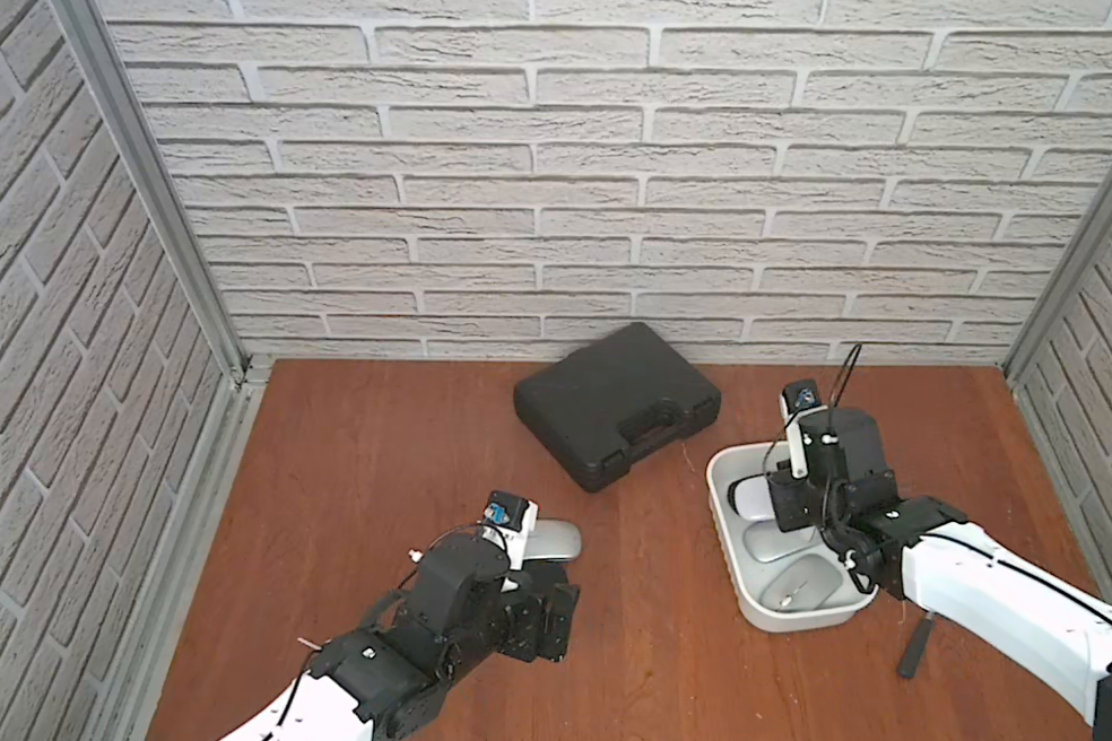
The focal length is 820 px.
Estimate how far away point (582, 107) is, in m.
0.959
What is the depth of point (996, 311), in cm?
120.0
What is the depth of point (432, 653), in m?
0.609
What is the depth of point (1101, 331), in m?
1.078
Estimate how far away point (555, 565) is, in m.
1.004
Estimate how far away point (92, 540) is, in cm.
91.6
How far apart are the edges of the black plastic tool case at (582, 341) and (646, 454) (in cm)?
20.2
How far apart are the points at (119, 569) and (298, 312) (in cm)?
43.2
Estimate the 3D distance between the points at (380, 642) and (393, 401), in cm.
62.1
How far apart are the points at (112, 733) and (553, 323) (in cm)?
76.2
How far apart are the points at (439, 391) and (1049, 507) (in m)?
0.851
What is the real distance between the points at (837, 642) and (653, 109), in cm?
66.1
